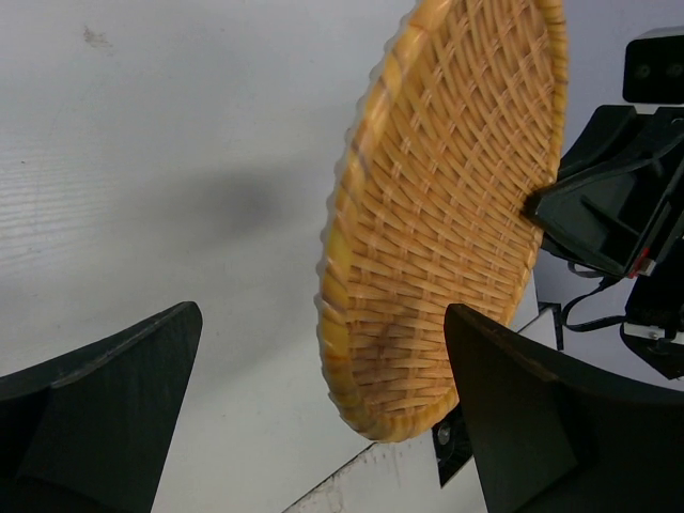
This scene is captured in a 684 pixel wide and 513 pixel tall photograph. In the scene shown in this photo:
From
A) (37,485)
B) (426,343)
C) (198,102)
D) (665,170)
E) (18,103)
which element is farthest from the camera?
(198,102)

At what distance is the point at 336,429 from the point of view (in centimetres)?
44.9

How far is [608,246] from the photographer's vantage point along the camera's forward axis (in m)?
0.235

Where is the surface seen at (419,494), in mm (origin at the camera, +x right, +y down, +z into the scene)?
(106, 301, 539)

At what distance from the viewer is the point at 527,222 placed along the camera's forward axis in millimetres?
216

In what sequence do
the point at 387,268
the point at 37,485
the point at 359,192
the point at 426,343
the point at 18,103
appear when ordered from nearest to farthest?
the point at 37,485 < the point at 359,192 < the point at 387,268 < the point at 426,343 < the point at 18,103

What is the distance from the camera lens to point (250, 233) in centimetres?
38.2

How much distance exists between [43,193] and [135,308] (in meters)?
0.101

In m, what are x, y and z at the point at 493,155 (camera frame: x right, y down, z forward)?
(0.067, -0.046, 0.179)

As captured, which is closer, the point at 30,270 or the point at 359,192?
the point at 359,192

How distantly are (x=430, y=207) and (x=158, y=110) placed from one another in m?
0.264

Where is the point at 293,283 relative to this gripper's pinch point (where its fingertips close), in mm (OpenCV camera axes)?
(-38, 3, 263)

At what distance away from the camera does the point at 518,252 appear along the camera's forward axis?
21.9cm

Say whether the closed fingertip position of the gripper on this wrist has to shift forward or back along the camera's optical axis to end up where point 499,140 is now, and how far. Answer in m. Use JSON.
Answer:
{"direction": "forward", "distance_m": 0.028}

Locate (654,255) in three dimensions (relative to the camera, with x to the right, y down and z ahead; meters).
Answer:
(0.185, -0.004, 0.242)

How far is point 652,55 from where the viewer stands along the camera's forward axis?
0.262 meters

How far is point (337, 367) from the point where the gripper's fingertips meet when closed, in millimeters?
26

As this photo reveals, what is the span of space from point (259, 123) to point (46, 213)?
0.189m

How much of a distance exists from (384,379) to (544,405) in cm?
8.5

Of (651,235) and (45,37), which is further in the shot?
(45,37)

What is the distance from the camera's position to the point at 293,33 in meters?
0.410

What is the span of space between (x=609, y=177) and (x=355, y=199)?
6.90 inches

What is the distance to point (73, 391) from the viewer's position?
0.079m

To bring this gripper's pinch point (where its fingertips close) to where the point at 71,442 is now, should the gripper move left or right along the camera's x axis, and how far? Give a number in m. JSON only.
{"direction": "left", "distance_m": 0.046}

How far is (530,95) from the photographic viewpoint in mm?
180

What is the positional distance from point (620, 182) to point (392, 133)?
0.547 feet
